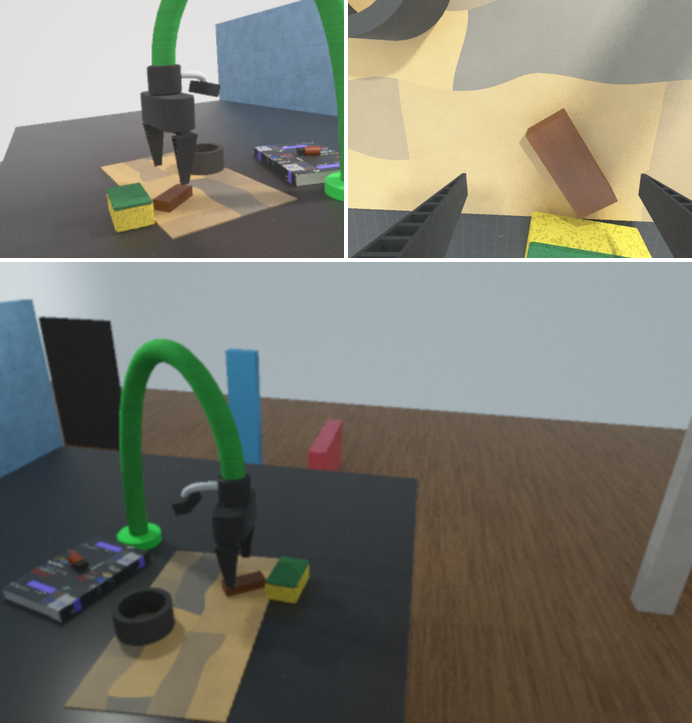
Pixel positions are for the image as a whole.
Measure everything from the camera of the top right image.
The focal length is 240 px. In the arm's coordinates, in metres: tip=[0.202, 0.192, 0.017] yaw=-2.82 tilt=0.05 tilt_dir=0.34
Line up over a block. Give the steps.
Block: pixel (570, 164)
Going straight down, the gripper lands at: (552, 163)
Offset right in the picture ≈ 0.014 m
Offset up in the picture ≈ 0.001 m
Picture right, in the arm's axes = (cos(yaw), sin(yaw)) = (cos(-2.82), sin(-2.82)) = (-0.949, -0.316)
Picture up, in the arm's axes = (-sin(yaw), cos(yaw)) = (0.316, -0.949)
Move = offset right · picture right + offset up · picture up = 0.014 · (-0.949, -0.316) + 0.001 · (0.316, -0.949) = (-0.013, -0.005) m
Target = tip + move = (0.202, 0.192) + (-0.013, -0.005) = (0.189, 0.187) m
Length of the move = √((-0.013)² + (-0.005)²) = 0.014 m
Already lined up (within 0.02 m)? 0.014 < 0.02, so yes
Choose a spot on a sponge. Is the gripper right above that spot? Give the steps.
Sponge: pixel (583, 246)
Going straight down, the gripper lands at: (552, 163)
Offset right in the picture ≈ 0.025 m
Offset up in the picture ≈ -0.059 m
Picture right, in the arm's axes = (cos(yaw), sin(yaw)) = (cos(-2.82), sin(-2.82)) = (-0.949, -0.316)
Picture up, in the arm's axes = (-sin(yaw), cos(yaw)) = (0.316, -0.949)
Move = offset right · picture right + offset up · picture up = 0.025 · (-0.949, -0.316) + (-0.059) · (0.316, -0.949) = (-0.042, 0.048) m
Target = tip + move = (0.202, 0.192) + (-0.042, 0.048) = (0.160, 0.240) m
Length of the move = √((-0.042)² + 0.048²) = 0.064 m
Lined up (within 0.02 m)? 0.064 ≥ 0.02, so no
